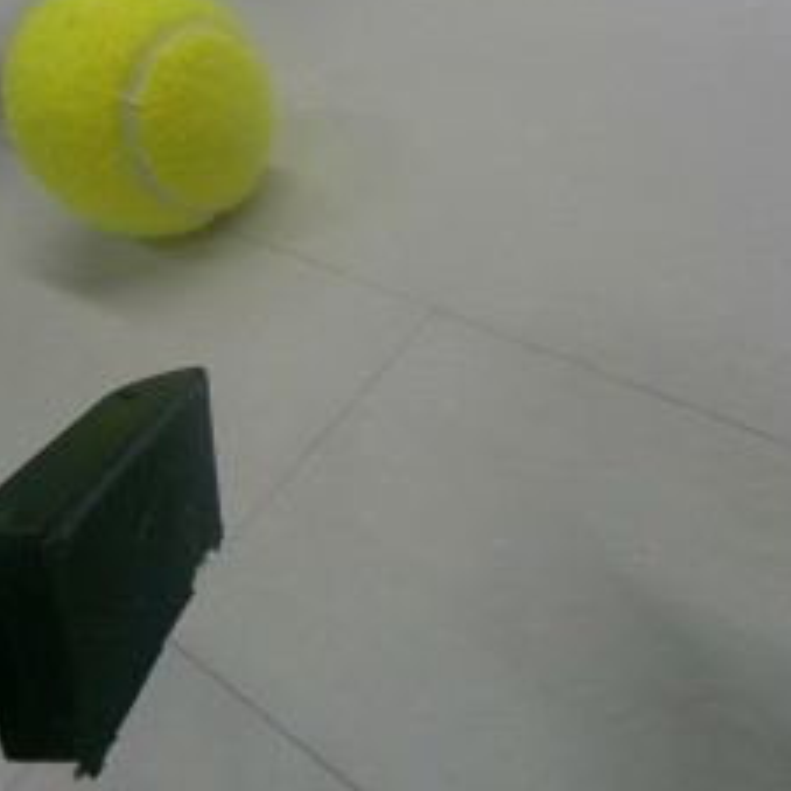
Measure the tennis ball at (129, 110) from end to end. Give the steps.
Real span: about 6.3 cm
Edge pixels: (50, 190), (228, 12)
Apparent span = sqrt((228 - 50)^2 + (190 - 12)^2) = 252 px
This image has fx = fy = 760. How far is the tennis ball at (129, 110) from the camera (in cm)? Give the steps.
Distance = focal length * real span / apparent span = 760 * 6.3 / 252 = 19.0 cm
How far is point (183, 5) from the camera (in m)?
0.185
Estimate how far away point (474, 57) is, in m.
0.265
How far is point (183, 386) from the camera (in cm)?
9.2
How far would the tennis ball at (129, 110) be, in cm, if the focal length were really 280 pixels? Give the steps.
Distance = focal length * real span / apparent span = 280 * 6.3 / 252 = 7.0 cm
